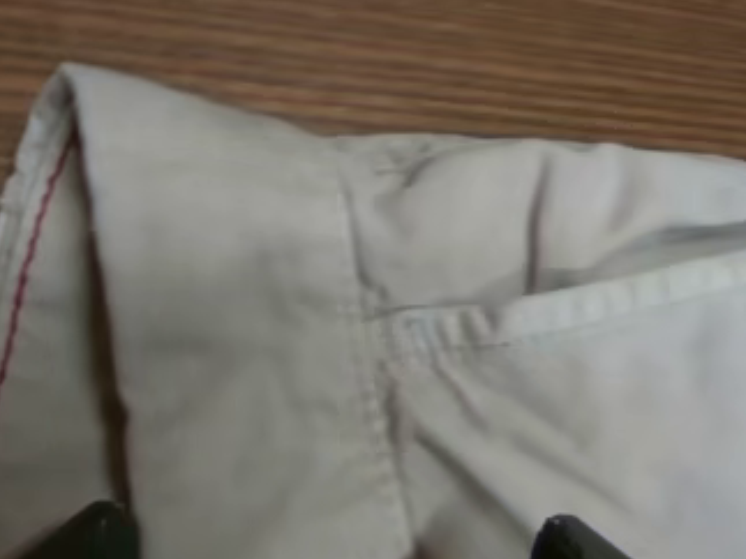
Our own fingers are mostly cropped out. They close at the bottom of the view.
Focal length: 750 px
Forward distance along the tool axis, fingertips to the cloth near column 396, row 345? Report lengths in centimetres. Answer: Approximately 4.3cm.
I need to line up with the cloth. How far sideways? Report lengths in centimetres. Answer: Right: 1.1cm.
